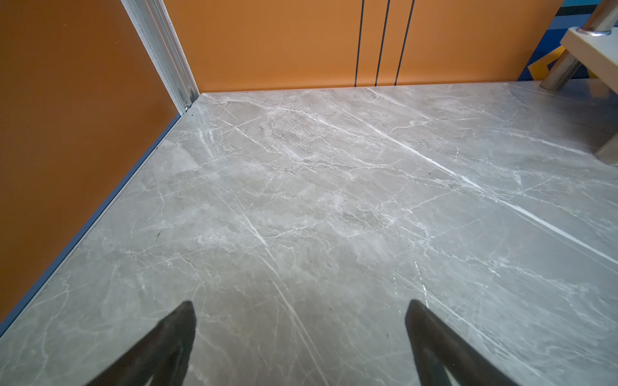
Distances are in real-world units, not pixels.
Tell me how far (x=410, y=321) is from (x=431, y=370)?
16 millimetres

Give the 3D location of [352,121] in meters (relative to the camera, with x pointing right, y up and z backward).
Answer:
(0.073, 0.091, -0.308)

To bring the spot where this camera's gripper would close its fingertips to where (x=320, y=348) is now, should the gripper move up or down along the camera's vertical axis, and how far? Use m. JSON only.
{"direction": "down", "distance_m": 0.047}

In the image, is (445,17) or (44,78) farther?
(445,17)

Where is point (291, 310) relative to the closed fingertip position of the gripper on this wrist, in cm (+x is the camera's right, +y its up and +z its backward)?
(-0.6, -3.2, -6.4)

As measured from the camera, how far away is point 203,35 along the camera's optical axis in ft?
1.250

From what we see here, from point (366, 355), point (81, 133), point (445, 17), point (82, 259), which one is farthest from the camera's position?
point (445, 17)

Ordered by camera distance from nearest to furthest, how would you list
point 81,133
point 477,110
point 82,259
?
point 82,259 → point 81,133 → point 477,110

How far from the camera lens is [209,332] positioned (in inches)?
6.07

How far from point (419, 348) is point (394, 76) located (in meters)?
0.419

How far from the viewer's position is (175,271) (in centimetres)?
18.6

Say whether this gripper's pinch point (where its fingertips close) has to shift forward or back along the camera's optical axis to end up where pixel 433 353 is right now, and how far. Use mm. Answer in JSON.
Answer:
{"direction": "back", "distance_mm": 17}

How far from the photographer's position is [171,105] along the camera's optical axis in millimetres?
412

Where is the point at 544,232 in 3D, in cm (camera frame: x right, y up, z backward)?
(20.3, -3.4, -18.0)

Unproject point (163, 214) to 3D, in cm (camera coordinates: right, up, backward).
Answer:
(-14.5, -2.5, -22.8)

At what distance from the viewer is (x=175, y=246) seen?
0.662 ft

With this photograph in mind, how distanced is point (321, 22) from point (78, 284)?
43.2 centimetres

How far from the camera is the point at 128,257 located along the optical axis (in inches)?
7.84

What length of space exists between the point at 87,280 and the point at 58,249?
80mm

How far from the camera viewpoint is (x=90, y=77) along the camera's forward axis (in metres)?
0.269

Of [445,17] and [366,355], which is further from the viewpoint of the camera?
[445,17]

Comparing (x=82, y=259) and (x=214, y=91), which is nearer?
(x=82, y=259)

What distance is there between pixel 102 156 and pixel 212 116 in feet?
0.490

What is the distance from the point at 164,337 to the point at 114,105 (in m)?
0.343

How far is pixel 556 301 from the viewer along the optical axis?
14.8 cm

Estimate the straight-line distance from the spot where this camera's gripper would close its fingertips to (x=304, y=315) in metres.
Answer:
0.070

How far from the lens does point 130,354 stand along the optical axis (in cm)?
6.5
